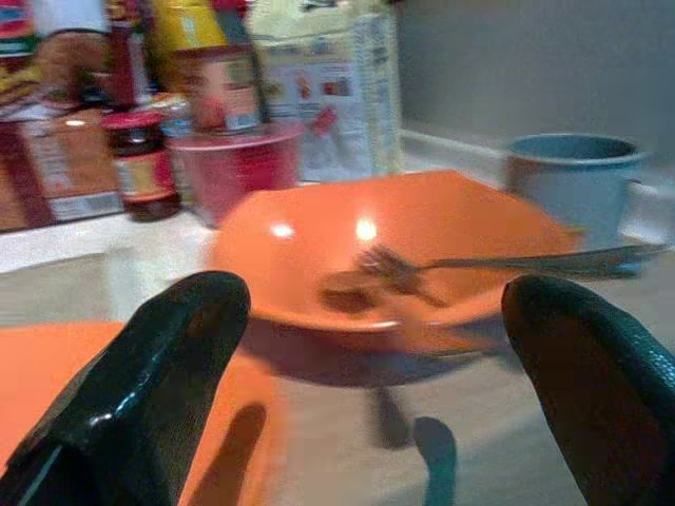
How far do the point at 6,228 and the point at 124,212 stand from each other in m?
0.11

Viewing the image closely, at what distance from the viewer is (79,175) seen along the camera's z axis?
0.44 meters

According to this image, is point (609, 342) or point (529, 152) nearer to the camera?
point (609, 342)

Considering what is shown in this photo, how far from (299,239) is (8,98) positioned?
0.34 meters

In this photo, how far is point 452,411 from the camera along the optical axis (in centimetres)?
19.1

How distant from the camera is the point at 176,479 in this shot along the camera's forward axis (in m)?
0.07

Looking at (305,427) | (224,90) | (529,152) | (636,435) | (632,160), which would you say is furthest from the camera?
(224,90)

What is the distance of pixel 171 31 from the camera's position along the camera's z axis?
0.44 metres

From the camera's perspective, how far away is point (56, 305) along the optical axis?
0.980ft

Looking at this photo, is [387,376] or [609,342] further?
[387,376]

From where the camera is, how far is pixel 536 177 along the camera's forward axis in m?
0.26

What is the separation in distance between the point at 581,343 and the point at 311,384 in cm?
15.3

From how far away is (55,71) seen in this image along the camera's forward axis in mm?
410

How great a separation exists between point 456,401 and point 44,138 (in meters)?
0.45

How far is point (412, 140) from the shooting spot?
57.6 centimetres

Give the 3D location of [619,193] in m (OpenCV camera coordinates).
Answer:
(0.164, -0.035, 0.252)

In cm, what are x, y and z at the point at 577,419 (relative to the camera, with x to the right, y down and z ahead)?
(4.2, 3.0, 7.7)
